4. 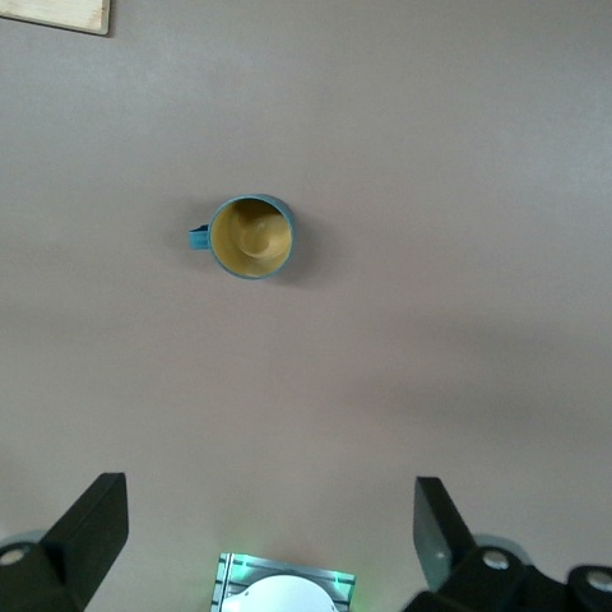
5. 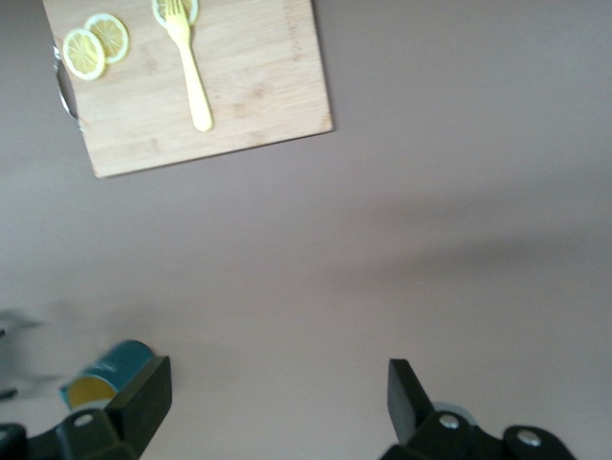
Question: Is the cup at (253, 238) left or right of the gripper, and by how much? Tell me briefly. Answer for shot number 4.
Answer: Maybe 4.9 centimeters to the left.

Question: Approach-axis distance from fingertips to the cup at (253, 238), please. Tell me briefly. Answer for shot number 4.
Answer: 42.3 centimeters forward.

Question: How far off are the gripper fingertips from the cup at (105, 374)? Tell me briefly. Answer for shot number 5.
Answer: The cup at (105, 374) is 44.4 centimeters away.

